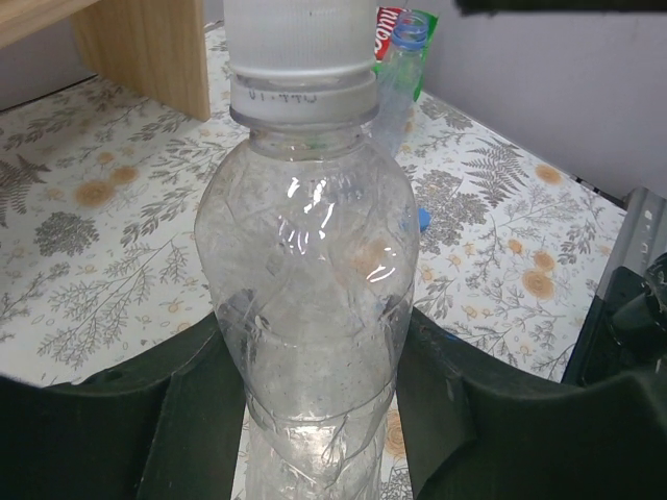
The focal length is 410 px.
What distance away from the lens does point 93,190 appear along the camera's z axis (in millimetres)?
461

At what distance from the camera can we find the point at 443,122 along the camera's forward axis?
64.6cm

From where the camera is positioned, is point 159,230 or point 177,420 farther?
point 159,230

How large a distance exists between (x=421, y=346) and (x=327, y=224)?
41 mm

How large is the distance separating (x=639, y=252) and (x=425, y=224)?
313 mm

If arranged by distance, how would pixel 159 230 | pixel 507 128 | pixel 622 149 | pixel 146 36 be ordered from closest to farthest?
pixel 159 230 → pixel 146 36 → pixel 622 149 → pixel 507 128

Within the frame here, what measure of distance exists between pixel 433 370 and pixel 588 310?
0.49 meters

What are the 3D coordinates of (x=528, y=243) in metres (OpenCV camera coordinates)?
(0.265, -0.014, 0.529)

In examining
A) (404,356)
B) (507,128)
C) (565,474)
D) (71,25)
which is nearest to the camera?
(565,474)

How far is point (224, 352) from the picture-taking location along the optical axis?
0.11m

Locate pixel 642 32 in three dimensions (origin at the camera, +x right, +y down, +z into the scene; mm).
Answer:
(405, -282, 517)

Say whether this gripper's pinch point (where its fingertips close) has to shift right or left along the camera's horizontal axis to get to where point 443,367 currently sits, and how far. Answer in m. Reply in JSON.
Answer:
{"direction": "right", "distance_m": 0.025}

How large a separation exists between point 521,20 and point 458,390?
681 millimetres

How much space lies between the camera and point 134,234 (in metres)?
0.44

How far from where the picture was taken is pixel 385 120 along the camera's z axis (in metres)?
0.44

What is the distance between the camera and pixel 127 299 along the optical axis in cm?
39.5

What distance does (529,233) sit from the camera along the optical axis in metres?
0.54

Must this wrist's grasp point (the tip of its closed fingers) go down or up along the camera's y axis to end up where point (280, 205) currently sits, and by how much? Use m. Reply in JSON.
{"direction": "up", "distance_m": 0.027}

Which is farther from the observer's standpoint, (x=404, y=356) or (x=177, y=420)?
(x=404, y=356)

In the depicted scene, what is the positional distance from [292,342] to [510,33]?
68.6 centimetres

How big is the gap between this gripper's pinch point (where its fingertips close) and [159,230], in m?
0.35

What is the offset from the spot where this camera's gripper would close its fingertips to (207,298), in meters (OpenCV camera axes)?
(-0.116, 0.027, 0.260)

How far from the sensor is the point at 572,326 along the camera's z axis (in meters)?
0.47

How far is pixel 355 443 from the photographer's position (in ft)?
0.35

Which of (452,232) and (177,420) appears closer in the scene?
(177,420)

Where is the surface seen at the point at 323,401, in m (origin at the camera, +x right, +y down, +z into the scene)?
(0.000, 0.034, 0.093)

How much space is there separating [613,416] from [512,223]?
55.6cm
